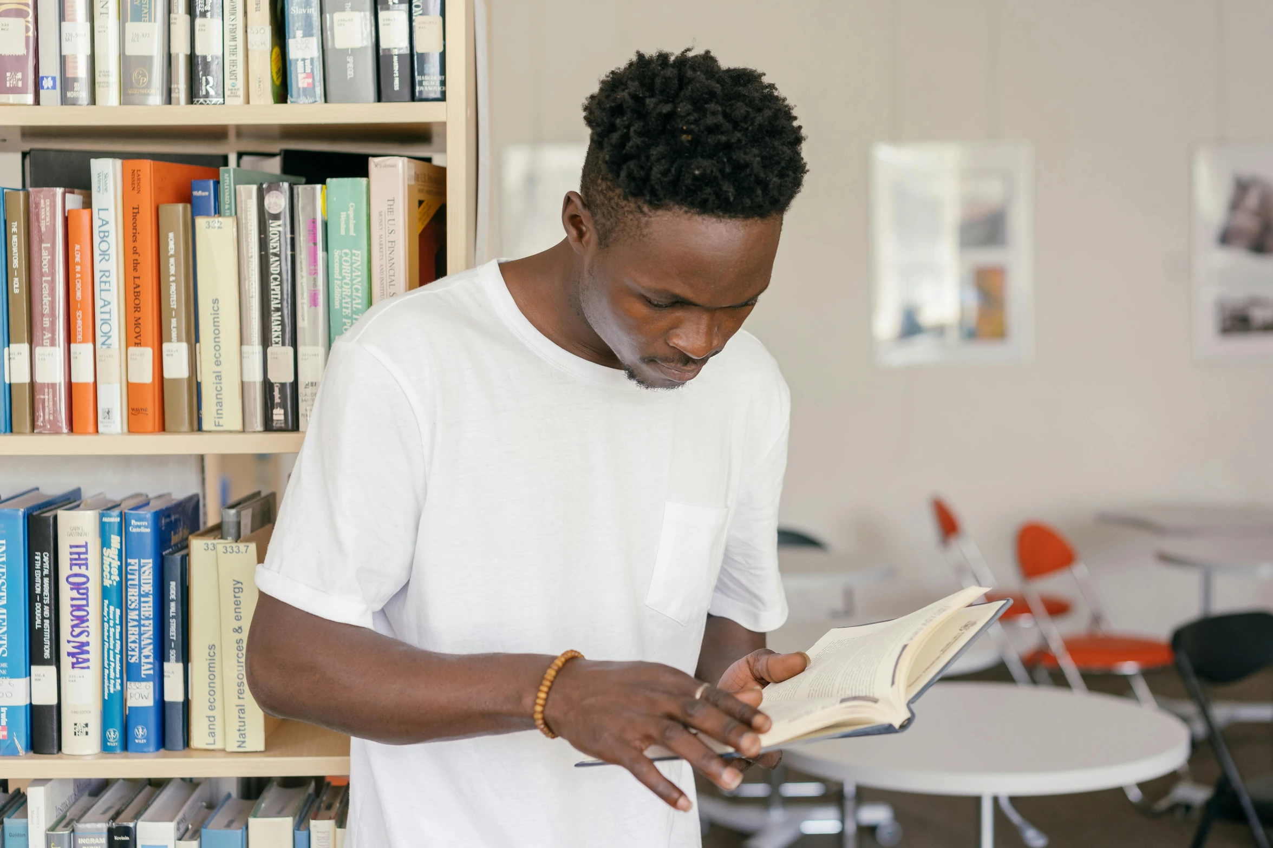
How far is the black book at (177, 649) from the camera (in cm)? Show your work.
Edges: (176, 549), (175, 750)
True size ≈ 26.4 cm
Apparent size = √((176 − 175)² + (750 − 549)²) = 201 px
Focal length ≈ 1090 px
Depth = focal length × true size ÷ apparent size = 1090 × 26.4 ÷ 201 = 143.2 cm
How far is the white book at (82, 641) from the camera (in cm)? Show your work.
Edges: (82, 503), (76, 755)
True size ≈ 32.6 cm
Apparent size = √((82 − 76)² + (755 − 503)²) = 252 px
Depth = focal length × true size ÷ apparent size = 1090 × 32.6 ÷ 252 = 141.0 cm
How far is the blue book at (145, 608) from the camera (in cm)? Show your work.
Edges: (162, 497), (161, 748)
True size ≈ 32.7 cm
Apparent size = √((162 − 161)² + (748 − 497)²) = 251 px
Depth = focal length × true size ÷ apparent size = 1090 × 32.7 ÷ 251 = 142.0 cm
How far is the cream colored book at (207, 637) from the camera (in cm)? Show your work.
Edges: (205, 529), (207, 749)
True size ≈ 28.8 cm
Apparent size = √((207 − 205)² + (749 − 529)²) = 220 px
Depth = focal length × true size ÷ apparent size = 1090 × 28.8 ÷ 220 = 142.7 cm
